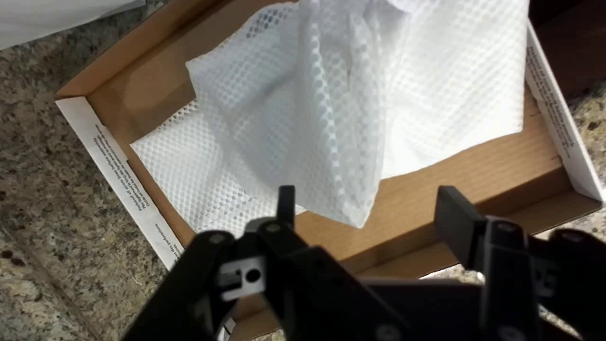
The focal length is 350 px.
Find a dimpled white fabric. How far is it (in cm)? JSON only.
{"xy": [352, 89], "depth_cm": 19.7}
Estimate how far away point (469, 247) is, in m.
0.133
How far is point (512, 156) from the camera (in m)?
0.323
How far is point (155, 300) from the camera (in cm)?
8.7
